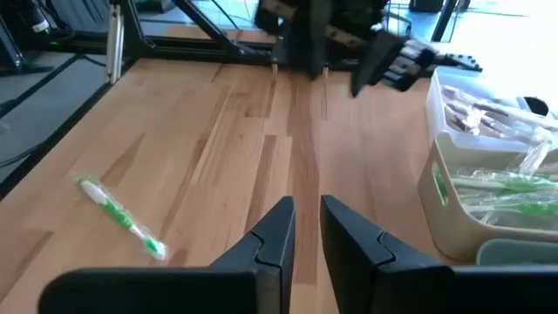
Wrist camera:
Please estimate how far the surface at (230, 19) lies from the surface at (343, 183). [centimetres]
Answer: 59.4cm
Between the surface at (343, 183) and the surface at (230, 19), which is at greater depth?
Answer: the surface at (230, 19)
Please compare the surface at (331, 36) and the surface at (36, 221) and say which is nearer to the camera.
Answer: the surface at (331, 36)
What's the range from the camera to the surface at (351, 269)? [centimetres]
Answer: 7.2cm
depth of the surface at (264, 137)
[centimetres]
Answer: 45.3cm
